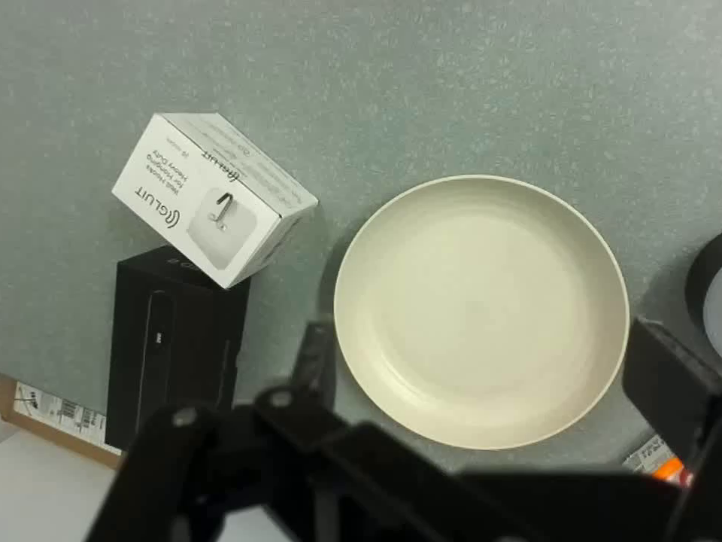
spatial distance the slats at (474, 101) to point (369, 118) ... No slats visible
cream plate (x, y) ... (482, 248)
